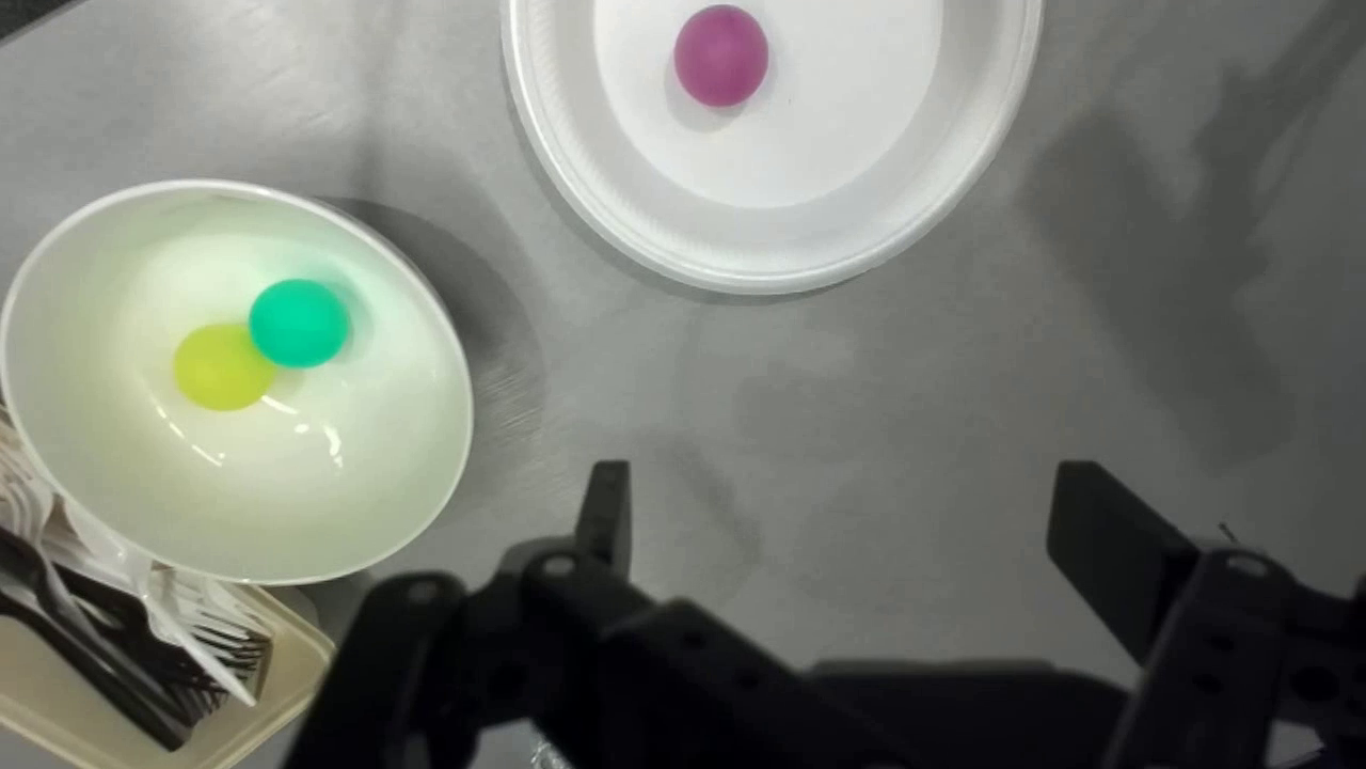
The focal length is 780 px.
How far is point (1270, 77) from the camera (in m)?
0.375
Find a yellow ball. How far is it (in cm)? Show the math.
Location: (221, 369)
Opposite edges: (186, 398), (251, 345)
Span in pixels = sqrt((251 - 186)**2 + (398 - 345)**2) = 84 px
Real span ~ 3.5 cm
Depth = focal length * real span / span in pixels = 780 * 3.5 / 84 = 32.5 cm
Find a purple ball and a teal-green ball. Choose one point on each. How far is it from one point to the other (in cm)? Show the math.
Purple ball: at (720, 57), depth ~ 31.2 cm
Teal-green ball: at (299, 322), depth ~ 33.6 cm
Offset across the image ~ 20.7 cm
Depth offset = 33.6 - 31.2 = 2.4 cm
Straight-line distance = sqrt(offset across the image**2 + depth offset**2) = sqrt(20.7**2 + 2.4**2) = 20.8 cm
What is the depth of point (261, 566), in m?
0.353
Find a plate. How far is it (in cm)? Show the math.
Location: (769, 252)
Opposite edges: (533, 147), (998, 147)
Span in pixels = 998 - 533 = 465 px
Real span ~ 20.2 cm
Depth = focal length * real span / span in pixels = 780 * 20.2 / 465 = 33.9 cm
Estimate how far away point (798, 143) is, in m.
0.359
